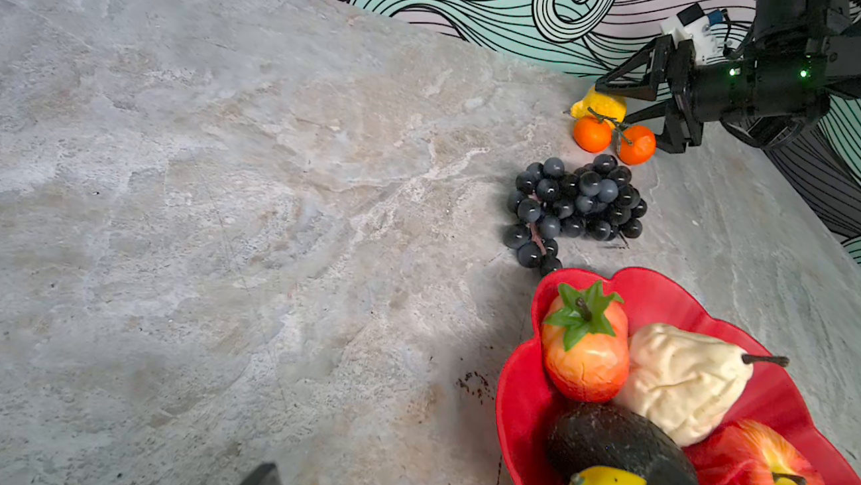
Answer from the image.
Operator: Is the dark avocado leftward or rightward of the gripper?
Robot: right
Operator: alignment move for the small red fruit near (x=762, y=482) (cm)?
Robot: right by 15.5 cm and down by 13.1 cm
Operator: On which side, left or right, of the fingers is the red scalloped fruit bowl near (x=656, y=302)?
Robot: right
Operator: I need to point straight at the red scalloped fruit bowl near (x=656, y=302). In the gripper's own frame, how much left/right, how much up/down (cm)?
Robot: right by 14.4 cm and down by 11.5 cm
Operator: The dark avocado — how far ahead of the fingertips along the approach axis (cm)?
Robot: 10.2 cm
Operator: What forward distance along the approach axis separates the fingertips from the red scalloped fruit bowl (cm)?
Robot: 21.0 cm
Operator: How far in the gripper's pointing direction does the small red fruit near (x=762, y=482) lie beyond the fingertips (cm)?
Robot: 8.7 cm
